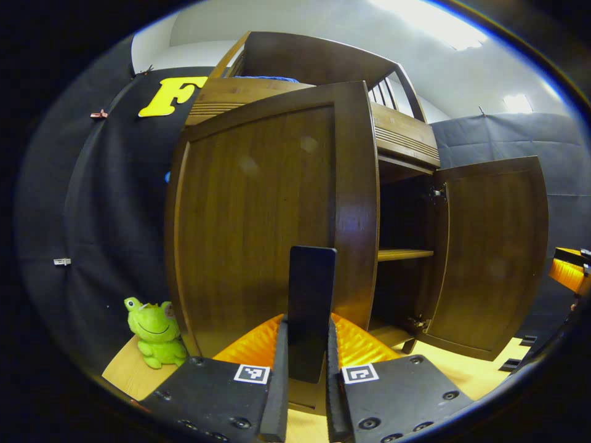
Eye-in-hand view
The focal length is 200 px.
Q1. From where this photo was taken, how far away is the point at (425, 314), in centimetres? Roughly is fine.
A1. About 38 cm

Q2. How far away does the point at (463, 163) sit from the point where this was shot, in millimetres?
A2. About 900 mm

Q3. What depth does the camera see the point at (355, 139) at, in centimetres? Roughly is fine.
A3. About 15 cm

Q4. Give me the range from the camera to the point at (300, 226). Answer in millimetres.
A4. About 168 mm

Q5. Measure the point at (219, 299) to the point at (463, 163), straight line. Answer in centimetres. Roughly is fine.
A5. About 150 cm

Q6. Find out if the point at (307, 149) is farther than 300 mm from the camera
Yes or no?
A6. No

